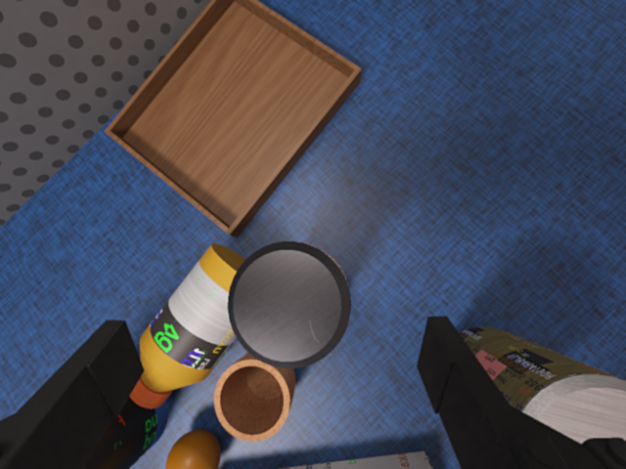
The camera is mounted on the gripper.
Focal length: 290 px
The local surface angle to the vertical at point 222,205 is 90 deg.
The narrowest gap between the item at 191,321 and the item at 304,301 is 4 mm.
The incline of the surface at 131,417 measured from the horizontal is 90 deg.
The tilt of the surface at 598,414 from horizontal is 0 deg.
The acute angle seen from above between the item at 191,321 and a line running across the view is 53 deg.
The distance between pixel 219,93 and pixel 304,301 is 241 mm.
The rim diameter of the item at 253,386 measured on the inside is 46 mm.
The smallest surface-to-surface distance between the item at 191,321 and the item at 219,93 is 10 mm.
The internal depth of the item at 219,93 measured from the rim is 16 mm.
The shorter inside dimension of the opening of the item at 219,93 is 148 mm.
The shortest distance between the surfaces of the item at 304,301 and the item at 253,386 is 34 mm.
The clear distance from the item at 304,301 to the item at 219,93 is 55 mm.
